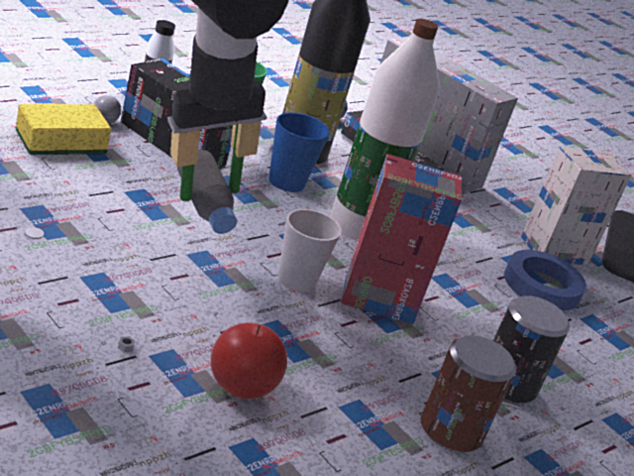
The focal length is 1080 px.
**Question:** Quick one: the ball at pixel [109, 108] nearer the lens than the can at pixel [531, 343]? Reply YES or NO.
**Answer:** NO

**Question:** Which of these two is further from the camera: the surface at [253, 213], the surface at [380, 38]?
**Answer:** The surface at [380, 38], I'd say.

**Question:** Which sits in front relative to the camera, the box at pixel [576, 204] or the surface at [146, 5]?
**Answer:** The box at pixel [576, 204] is nearer.

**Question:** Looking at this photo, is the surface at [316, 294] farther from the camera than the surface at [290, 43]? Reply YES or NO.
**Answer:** NO

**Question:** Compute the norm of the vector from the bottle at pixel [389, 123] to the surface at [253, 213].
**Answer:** About 23 centimeters apart.

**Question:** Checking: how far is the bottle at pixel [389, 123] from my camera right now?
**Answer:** About 140 centimeters.

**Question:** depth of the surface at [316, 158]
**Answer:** It's 154 centimeters away.

